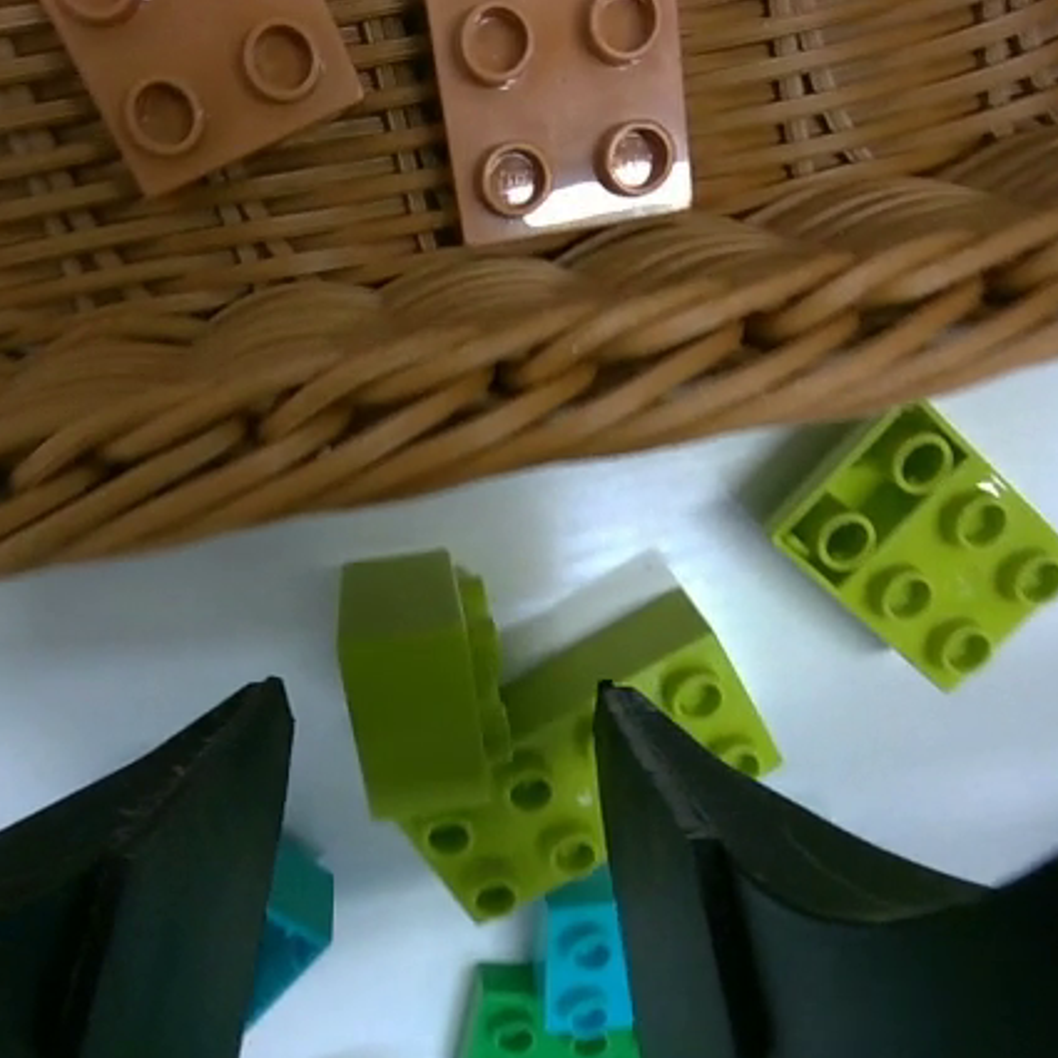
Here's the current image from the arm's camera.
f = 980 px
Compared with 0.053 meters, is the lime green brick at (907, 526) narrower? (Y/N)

Y.

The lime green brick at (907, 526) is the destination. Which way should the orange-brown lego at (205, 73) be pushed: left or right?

Right.

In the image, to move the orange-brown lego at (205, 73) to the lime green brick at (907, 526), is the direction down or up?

Down.

